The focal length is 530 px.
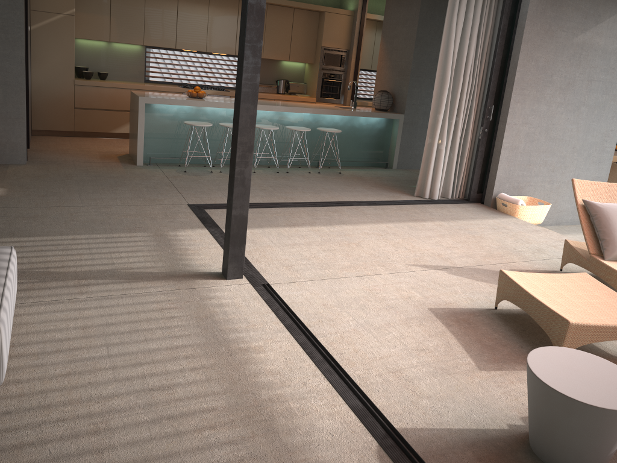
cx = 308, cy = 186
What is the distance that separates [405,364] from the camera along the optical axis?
9.77ft

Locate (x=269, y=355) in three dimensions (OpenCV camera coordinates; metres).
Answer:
(-0.21, 0.91, 2.88)

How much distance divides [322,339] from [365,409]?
680mm

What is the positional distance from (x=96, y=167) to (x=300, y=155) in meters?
2.84

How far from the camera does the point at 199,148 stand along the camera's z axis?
746 centimetres

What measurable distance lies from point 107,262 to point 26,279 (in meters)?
0.55

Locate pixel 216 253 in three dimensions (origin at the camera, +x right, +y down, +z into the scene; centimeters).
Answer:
(-74, 53, 425)

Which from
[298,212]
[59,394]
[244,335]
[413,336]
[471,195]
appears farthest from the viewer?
[471,195]

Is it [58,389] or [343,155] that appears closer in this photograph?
[58,389]

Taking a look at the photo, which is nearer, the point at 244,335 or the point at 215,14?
the point at 244,335

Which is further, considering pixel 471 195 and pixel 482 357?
pixel 471 195

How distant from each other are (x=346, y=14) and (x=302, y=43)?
0.98 meters

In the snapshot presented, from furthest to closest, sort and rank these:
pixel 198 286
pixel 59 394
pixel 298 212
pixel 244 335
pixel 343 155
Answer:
pixel 343 155 > pixel 298 212 > pixel 198 286 > pixel 244 335 > pixel 59 394

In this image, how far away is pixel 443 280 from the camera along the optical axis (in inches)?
168

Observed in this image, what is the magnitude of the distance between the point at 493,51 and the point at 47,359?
6.06 m

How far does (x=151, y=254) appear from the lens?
4.10 m

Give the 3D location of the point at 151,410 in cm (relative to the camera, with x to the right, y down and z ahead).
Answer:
(-69, 99, 235)

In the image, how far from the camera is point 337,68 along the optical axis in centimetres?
1014

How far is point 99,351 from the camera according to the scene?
9.00ft

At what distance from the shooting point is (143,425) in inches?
88.4

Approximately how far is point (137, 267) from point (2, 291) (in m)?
1.40

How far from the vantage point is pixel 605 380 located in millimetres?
2286

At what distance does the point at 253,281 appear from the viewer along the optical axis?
12.4ft
